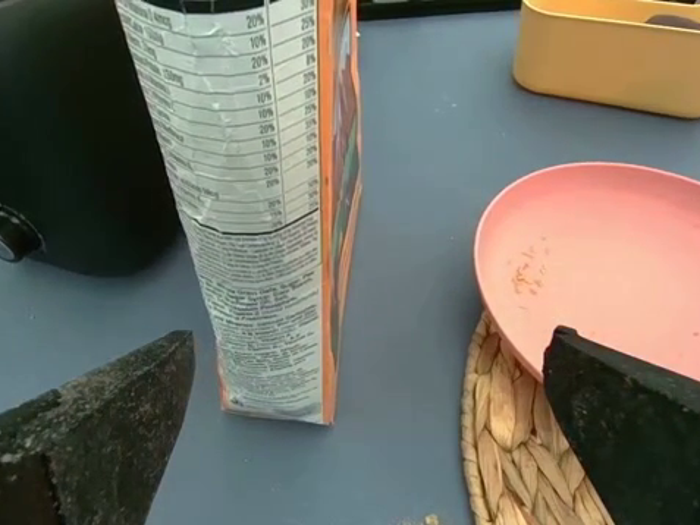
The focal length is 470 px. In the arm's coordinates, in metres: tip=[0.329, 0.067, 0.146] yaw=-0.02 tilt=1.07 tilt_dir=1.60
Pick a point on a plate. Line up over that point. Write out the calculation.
Plate: at (628, 255)
Going straight down, the gripper lands at: (366, 512)
Offset right in the image ≈ 0.175 m
Offset up in the image ≈ 0.144 m
Image right, in the arm's axes = (cos(yaw), sin(yaw)) = (cos(-0.02), sin(-0.02)) = (1.000, -0.020)
Image up, in the arm's axes = (-sin(yaw), cos(yaw)) = (0.020, 1.000)
Move = offset right × image right + offset up × image up = 0.175 × (1.000, -0.020) + 0.144 × (0.020, 1.000) = (0.178, 0.140) m
Goal = tip + move = (0.329, 0.067) + (0.178, 0.140) = (0.507, 0.207) m
Length of the move = √(0.178² + 0.140²) = 0.226 m
Lined up already (within 0.02 m)? 0.226 ≥ 0.02, so no
